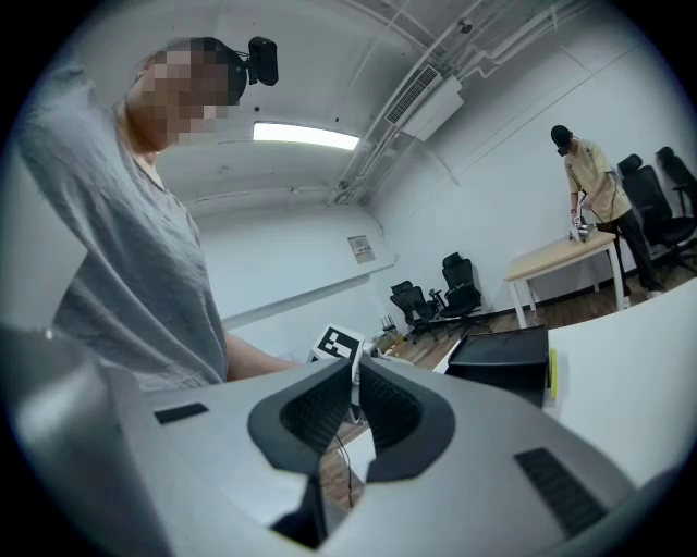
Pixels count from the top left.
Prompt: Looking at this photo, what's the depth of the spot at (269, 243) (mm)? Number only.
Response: 2269

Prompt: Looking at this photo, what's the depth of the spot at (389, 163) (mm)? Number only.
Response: 2587

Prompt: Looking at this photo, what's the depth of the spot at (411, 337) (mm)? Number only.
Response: 2780

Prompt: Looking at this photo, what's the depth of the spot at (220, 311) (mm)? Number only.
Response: 1749

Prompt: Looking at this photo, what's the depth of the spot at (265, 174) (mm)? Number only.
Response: 1993

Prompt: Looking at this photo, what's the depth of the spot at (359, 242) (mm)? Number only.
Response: 3041

